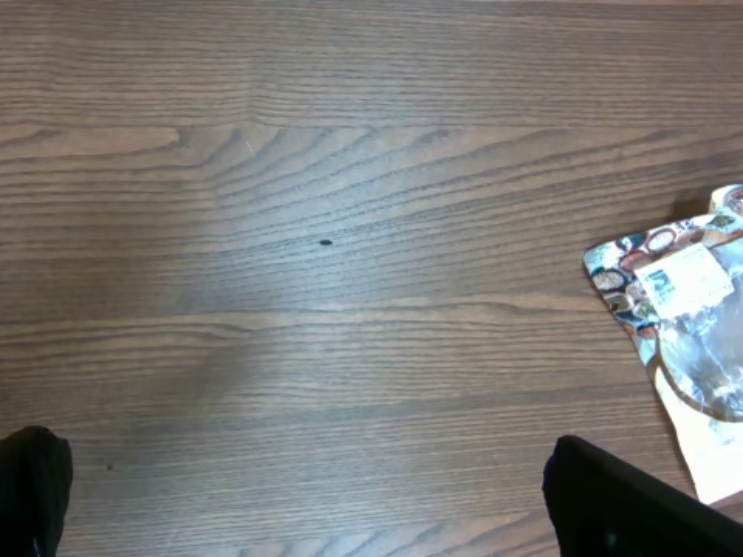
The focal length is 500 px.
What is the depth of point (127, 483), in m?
0.328
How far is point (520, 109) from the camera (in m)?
0.364
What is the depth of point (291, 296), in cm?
34.2
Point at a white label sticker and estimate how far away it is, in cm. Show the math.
Position in the image: (684, 280)
Opposite edges: (649, 298), (720, 267)
Apparent size = √((720 − 649)² + (298 − 267)²) = 77 px
Real size ≈ 5.2 cm
Distance = focal length × real size / apparent size = 500 × 5.2 / 77 = 33.8 cm
